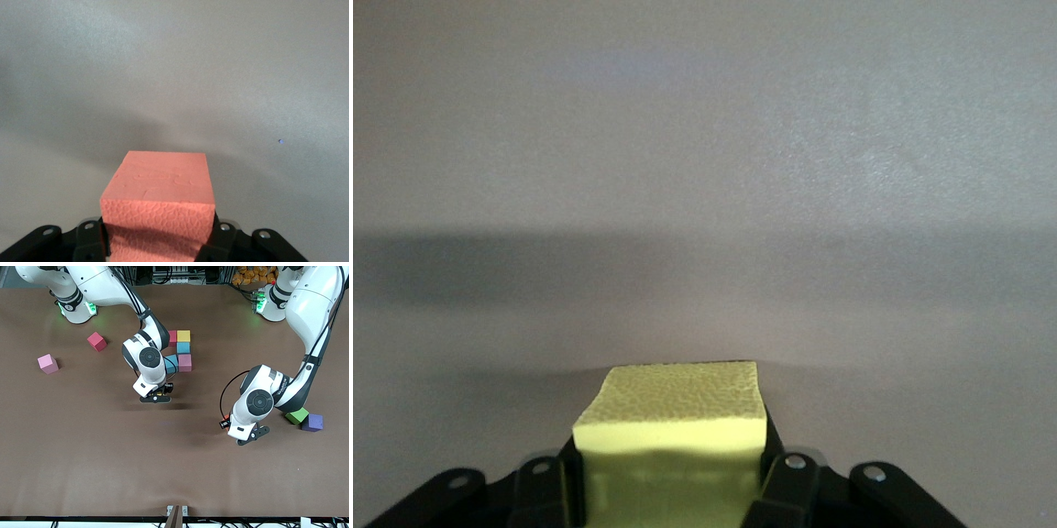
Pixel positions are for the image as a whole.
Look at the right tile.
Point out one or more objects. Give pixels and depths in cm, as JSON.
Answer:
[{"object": "yellow block", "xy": [674, 423], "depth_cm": 12.6}]

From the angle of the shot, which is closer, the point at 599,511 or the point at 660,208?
the point at 599,511

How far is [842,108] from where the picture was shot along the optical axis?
0.539 feet

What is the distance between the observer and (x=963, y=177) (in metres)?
0.168

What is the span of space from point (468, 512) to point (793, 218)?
0.138 metres

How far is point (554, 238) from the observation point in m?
0.169

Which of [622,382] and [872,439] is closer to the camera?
[622,382]

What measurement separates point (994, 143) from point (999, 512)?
0.161 metres

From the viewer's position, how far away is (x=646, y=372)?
0.169 meters

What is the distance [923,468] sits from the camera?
18.5 cm

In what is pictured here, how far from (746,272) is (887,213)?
0.062 m

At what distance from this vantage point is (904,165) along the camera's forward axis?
167 millimetres

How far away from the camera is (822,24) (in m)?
0.160

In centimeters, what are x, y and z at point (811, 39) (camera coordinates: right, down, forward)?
(4.0, -8.6, 16.0)

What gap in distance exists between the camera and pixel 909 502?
0.095 m

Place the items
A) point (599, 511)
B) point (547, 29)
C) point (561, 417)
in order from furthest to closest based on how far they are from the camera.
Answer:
point (561, 417)
point (547, 29)
point (599, 511)

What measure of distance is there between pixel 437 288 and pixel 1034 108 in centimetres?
24.8

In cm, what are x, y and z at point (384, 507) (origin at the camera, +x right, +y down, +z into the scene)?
(-14.1, 10.5, 18.4)
